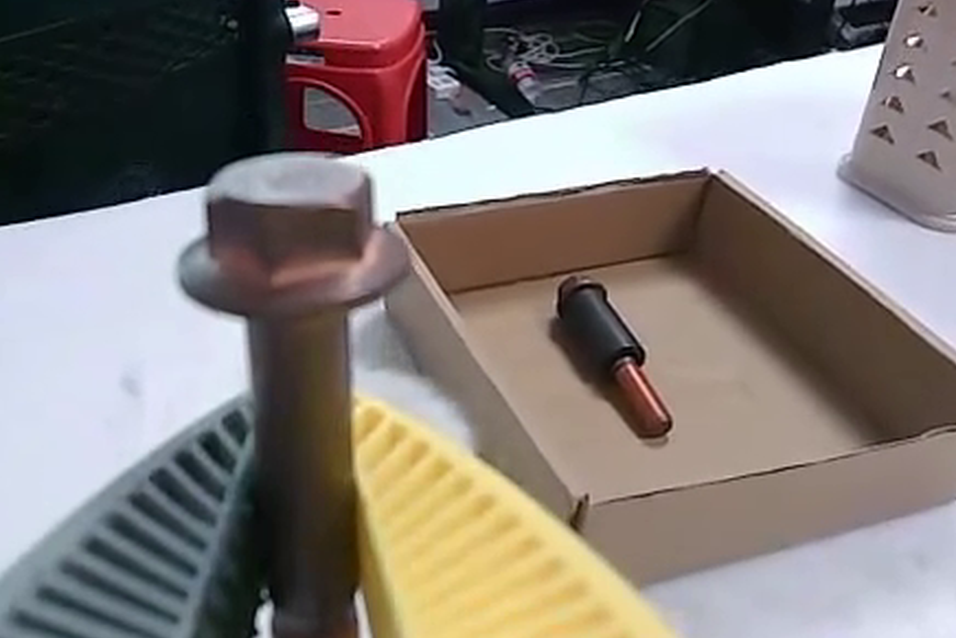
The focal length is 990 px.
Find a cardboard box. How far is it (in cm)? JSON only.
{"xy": [829, 417], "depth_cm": 35.5}
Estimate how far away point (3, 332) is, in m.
0.397
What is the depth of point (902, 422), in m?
0.339
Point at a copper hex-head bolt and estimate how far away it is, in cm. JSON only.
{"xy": [294, 253], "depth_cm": 9.1}
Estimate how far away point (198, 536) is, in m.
0.098
